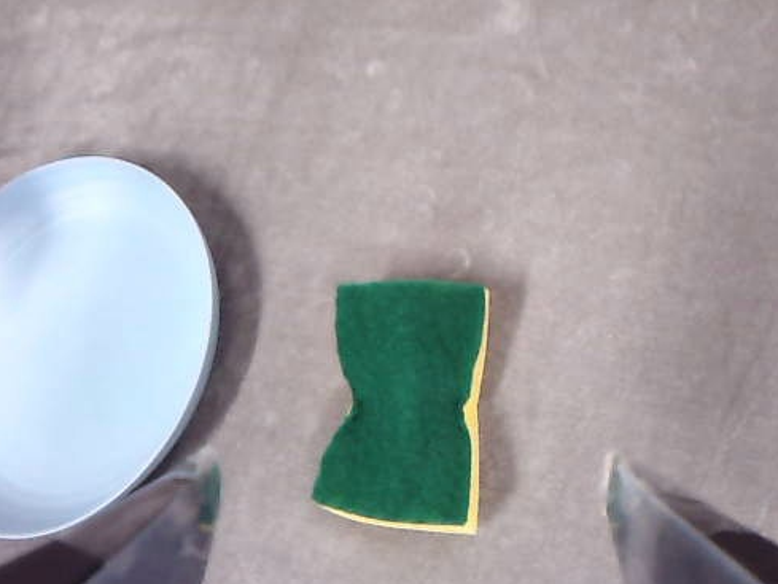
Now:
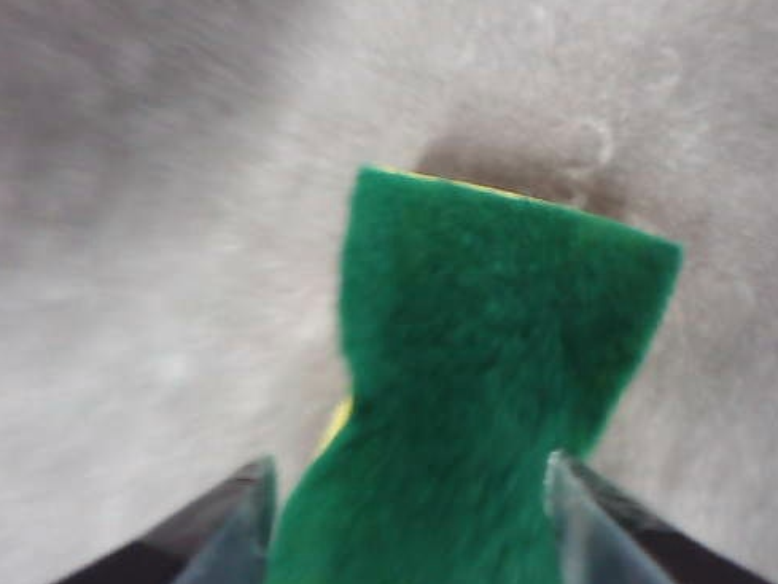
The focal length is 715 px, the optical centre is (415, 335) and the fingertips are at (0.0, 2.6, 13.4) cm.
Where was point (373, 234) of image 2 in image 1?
[346, 313]
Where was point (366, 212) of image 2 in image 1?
[342, 304]
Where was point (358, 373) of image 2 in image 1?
[351, 382]
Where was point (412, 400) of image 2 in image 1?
[374, 384]
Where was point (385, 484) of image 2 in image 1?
[366, 428]
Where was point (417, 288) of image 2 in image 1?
[369, 330]
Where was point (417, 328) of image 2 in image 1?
[371, 349]
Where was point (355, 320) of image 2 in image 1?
[345, 356]
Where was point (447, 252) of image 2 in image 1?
[379, 311]
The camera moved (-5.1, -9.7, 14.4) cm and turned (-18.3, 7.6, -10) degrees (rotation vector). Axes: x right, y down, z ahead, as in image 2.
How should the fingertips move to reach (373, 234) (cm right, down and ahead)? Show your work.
Same point in image 1: (346, 313)
Lens distortion: small
With the camera's turn undone = (346, 313) rotated by (18.3, -7.6, 10) degrees = (267, 49)
Disparity in y = 49 − 234 = -185 px
Pixels from centre = 49 − 335 = -286 px
Depth = (focal length × move down − pixels from centre × move ahead) / disparity = (715 × (-9.7) − (-286) × 14.4) / (-185) = (-6935.5 − (-4118.4)) / (-185) = -2817.1 / (-185) = 15.2 cm
Right of the camera = (x − centre x) × depth / focal length = (373 − 415) × 15.2 / 715 = -0.9 cm
Down from the camera = (y − centre y) × depth / focal length = (234 − 335) × 15.2 / 715 = -2.1 cm
Offset = (right, down, depth) − fingertips = (-0.9, -2.1, 15.2) − (0.0, 2.6, 13.4) = (-0.9, -4.7, 1.8) cm
Between the fingers? no
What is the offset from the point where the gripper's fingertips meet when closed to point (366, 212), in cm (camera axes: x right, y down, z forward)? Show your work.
Same point in image 1: (342, 304)
Lens distortion: small
With the camera's turn undone = (342, 304) rotated by (18.3, -7.6, 10) degrees = (264, 38)
Disparity in y = 38 − 212 = -174 px
Pixels from centre = 38 − 335 = -297 px
Depth = (focal length × move down − pixels from centre × move ahead) / disparity = (715 × (-9.7) − (-297) × 14.4) / (-174) = (-6935.5 − (-4276.8)) / (-174) = -2658.7 / (-174) = 15.3 cm
Right of the camera = (x − centre x) × depth / focal length = (366 − 415) × 15.3 / 715 = -1.0 cm
Down from the camera = (y − centre y) × depth / focal length = (212 − 335) × 15.3 / 715 = -2.6 cm
Offset = (right, down, depth) − fingertips = (-1.0, -2.6, 15.3) − (0.0, 2.6, 13.4) = (-1.0, -5.2, 1.9) cm
Between the fingers? no
